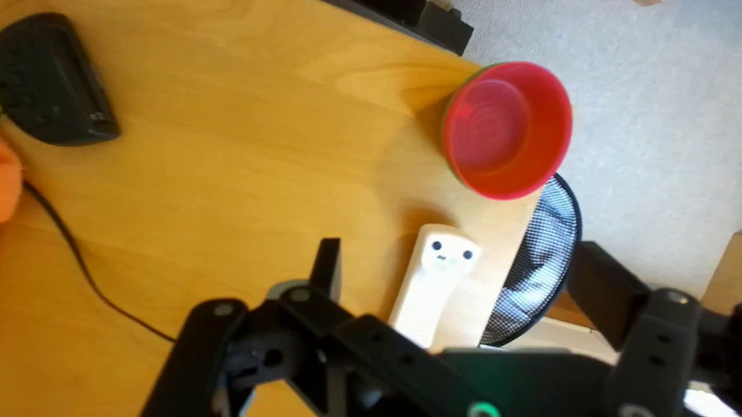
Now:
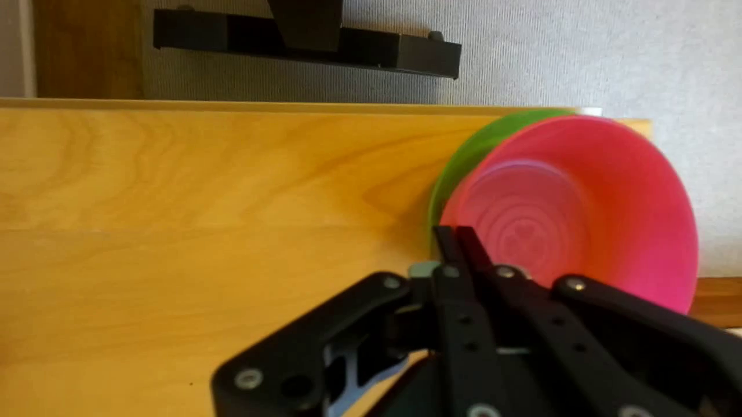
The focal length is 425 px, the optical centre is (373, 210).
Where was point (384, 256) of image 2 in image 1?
[401, 133]
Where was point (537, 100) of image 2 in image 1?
hidden
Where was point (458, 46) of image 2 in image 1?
[470, 29]
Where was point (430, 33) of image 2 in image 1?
[451, 9]
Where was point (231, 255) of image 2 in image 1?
[311, 100]
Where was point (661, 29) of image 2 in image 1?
[630, 76]
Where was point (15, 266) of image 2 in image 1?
[178, 58]
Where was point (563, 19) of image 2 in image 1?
[560, 39]
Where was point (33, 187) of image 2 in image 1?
[206, 12]
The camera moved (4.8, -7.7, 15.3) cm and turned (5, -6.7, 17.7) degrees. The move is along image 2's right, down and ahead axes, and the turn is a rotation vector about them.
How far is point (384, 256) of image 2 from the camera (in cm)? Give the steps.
Same point in image 1: (401, 133)
Lens distortion: small
Corrected for the turn = (401, 133) rotated by (-5, 6.7, -17.7) degrees = (431, 157)
Disparity in y = 157 - 256 = -99 px
Pixels from centre = 157 - 210 = -53 px
Depth = (focal length * move down - pixels from centre * move ahead) / disparity = (425 * (-7.7) - (-53) * 15.3) / (-99) = (-3272.5 - (-810.9)) / (-99) = -2461.6 / (-99) = 24.9 cm
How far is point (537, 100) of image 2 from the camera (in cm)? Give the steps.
Same point in image 1: hidden, so can't triangulate
Estimated depth ~ 103.3 cm
